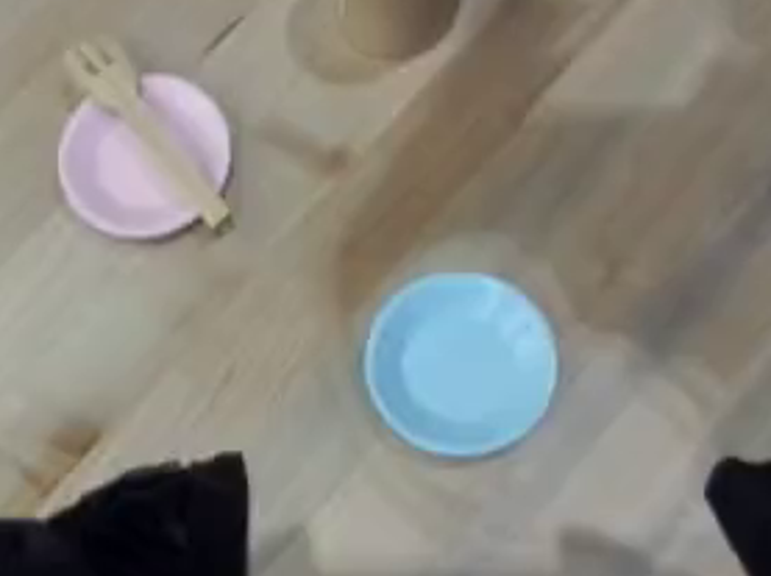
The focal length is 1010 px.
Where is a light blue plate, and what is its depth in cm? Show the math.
Pixel: (460, 352)
Opposite edges: (393, 297), (526, 430)
Size in the image = sqrt((526 - 393)**2 + (430 - 297)**2) = 188 px
Physical size ~ 7.9 cm
Depth = focal length * physical size / size in the image = 1010 * 7.9 / 188 = 42.4 cm
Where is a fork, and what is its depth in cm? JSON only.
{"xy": [101, 70], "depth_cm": 46.1}
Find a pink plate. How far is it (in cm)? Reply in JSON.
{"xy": [121, 196], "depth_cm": 46.4}
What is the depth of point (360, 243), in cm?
45.1
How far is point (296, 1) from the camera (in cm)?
48.2
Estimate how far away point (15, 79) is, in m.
0.487
